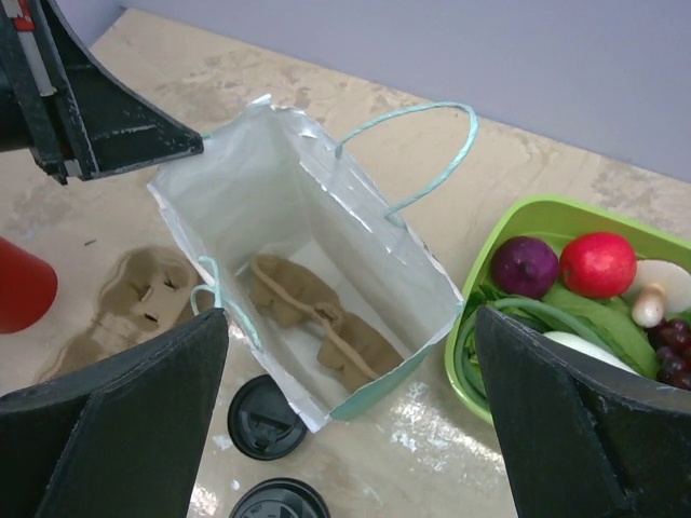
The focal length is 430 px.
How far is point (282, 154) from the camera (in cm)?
36.0
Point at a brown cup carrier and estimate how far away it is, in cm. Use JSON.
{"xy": [353, 350], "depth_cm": 43.8}
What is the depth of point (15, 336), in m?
0.533
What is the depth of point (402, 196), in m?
0.596
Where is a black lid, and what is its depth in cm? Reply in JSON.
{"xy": [265, 428], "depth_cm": 47.4}
